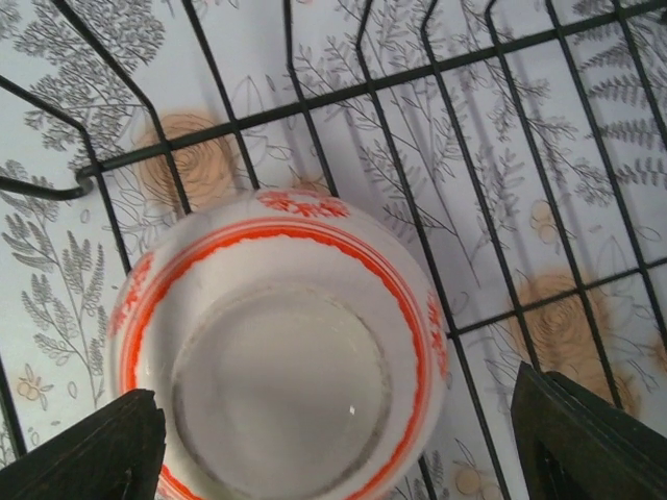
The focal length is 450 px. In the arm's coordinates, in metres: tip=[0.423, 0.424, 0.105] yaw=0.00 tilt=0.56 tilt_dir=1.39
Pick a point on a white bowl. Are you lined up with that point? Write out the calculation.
White bowl: pixel (277, 333)
Spot straight below the gripper: (333, 406)
Offset right in the image ≈ -0.013 m
Offset up in the image ≈ 0.016 m
Image right, in the arm's axes = (cos(yaw), sin(yaw)) = (cos(0.00), sin(0.00)) = (1.000, 0.000)
Image up, in the arm's axes = (-sin(yaw), cos(yaw)) = (0.000, 1.000)
Move = offset right × image right + offset up × image up = -0.013 × (1.000, 0.000) + 0.016 × (0.000, 1.000) = (-0.013, 0.016) m
Goal = tip + move = (0.423, 0.424) + (-0.013, 0.016) = (0.410, 0.440) m
Distance to move = √((-0.013)² + 0.016²) = 0.021 m
Lined up (within 0.02 m)? 0.021 ≥ 0.02, so no
